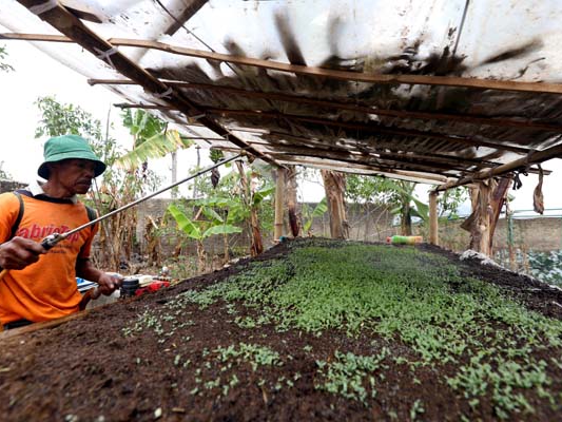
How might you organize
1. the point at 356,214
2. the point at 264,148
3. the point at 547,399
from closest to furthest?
the point at 547,399, the point at 264,148, the point at 356,214

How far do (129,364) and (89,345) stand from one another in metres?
0.32

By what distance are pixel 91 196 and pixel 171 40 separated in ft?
17.7

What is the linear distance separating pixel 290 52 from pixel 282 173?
3.58 m

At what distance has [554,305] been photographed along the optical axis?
2.08 metres

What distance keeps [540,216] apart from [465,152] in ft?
25.1

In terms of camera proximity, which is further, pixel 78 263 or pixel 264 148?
pixel 264 148

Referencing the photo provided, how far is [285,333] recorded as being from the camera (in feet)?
5.02

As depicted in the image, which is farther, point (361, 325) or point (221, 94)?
point (221, 94)

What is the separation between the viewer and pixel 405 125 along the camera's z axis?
2231mm

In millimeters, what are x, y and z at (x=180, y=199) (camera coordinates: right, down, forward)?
(-3035, -332, 8073)

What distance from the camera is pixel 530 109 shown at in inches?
65.9

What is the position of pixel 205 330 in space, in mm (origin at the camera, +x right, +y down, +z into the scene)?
(-435, 683, 1529)

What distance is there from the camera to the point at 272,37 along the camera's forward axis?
1.31 meters

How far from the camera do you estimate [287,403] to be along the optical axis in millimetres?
1005

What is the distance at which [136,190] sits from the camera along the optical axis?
6186mm

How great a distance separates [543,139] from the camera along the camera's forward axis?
2155 millimetres

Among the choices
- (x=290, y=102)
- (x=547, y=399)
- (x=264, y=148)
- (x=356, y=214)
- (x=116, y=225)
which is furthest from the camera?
(x=356, y=214)

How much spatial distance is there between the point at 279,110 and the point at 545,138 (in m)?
2.08

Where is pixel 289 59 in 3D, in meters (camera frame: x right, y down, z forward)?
(0.04, -0.81, 1.45)

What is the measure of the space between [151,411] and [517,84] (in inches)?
84.6

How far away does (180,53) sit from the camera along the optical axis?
1.45 metres
